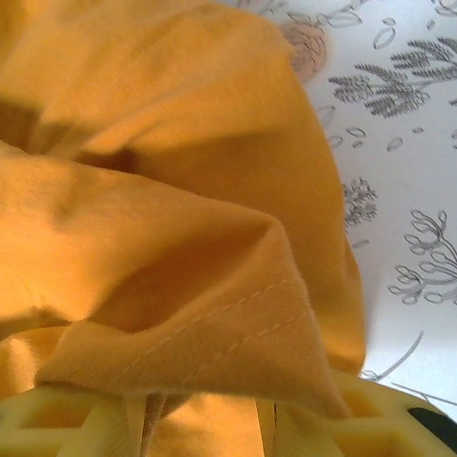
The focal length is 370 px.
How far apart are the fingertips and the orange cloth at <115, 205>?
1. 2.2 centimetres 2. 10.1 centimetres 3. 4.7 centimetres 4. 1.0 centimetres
3
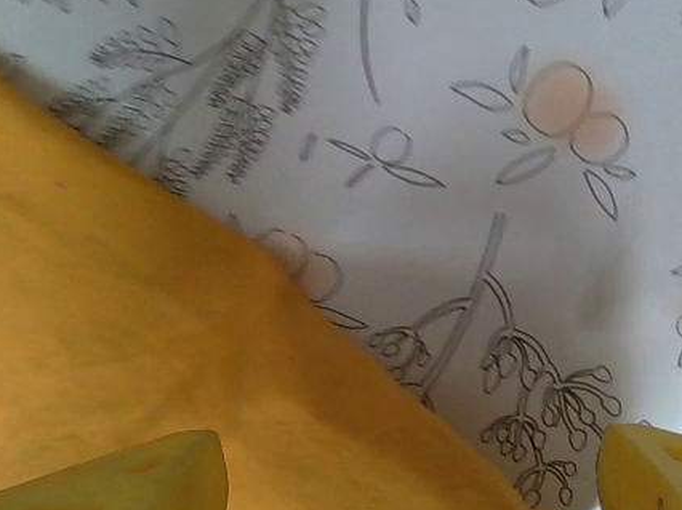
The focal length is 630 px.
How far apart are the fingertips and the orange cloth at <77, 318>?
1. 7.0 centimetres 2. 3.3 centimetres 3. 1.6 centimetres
1
